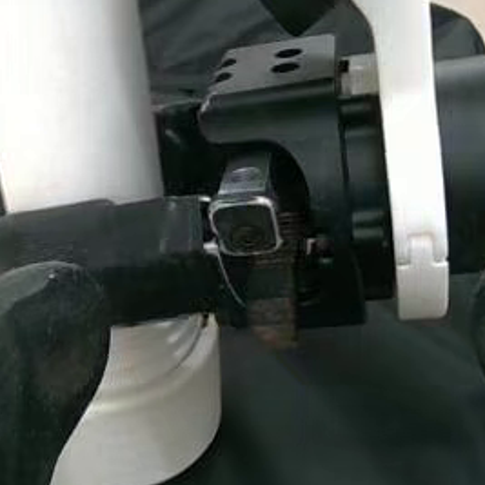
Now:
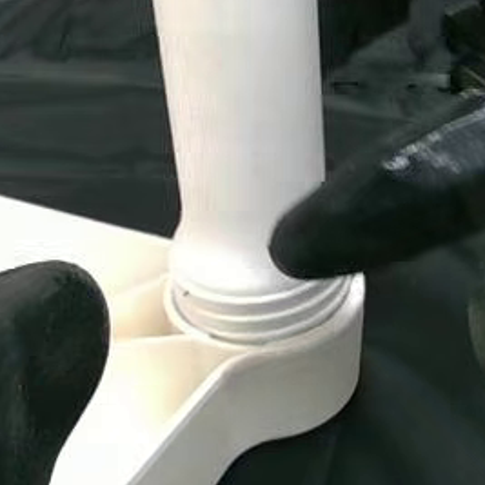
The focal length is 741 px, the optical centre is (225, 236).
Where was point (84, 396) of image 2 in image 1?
on the gripper
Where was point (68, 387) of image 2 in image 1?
on the gripper
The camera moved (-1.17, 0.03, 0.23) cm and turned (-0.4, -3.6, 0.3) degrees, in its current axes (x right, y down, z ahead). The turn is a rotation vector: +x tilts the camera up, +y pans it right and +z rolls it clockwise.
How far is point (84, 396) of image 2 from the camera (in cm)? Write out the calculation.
Match in image 1: it moves with the camera, so can't triangulate
Depth by eye ≈ 9.6 cm
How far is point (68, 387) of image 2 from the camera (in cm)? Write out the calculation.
Match in image 1: it moves with the camera, so can't triangulate
Depth by eye ≈ 9.0 cm
